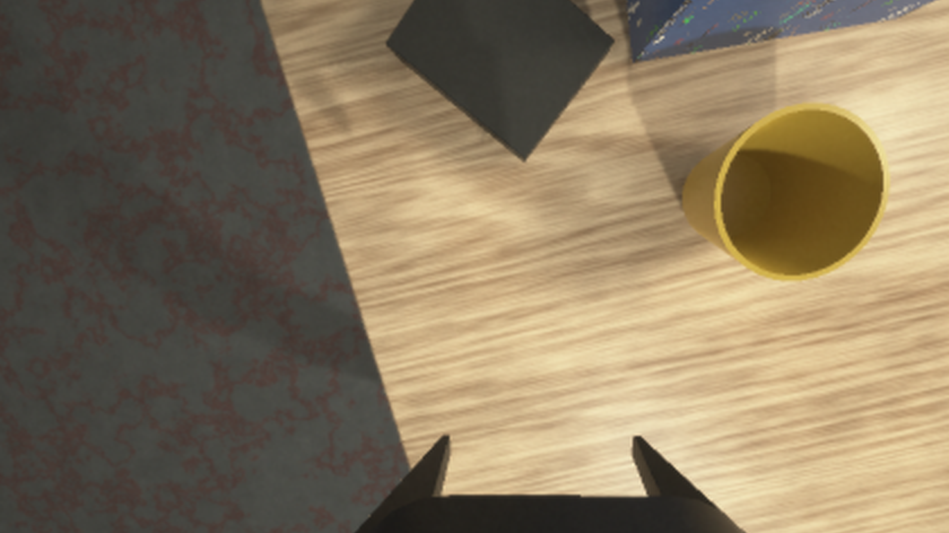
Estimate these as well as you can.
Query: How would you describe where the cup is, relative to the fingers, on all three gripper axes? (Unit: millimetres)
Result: Right 155 mm; up 88 mm; forward 120 mm.
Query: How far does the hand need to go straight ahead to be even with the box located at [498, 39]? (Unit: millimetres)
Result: 115 mm.
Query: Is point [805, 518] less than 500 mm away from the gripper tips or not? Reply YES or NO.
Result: YES.
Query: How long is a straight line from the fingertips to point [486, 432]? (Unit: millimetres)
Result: 160 mm.
